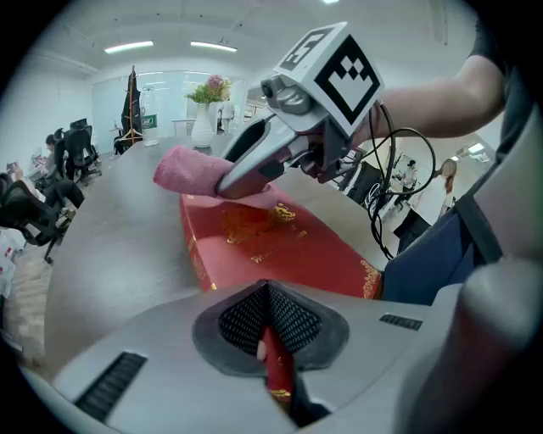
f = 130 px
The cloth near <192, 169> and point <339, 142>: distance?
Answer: 139 millimeters
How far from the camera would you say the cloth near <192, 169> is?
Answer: 110 millimeters
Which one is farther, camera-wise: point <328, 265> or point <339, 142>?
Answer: Point <328, 265>
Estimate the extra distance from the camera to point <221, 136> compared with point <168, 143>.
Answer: 260 millimeters
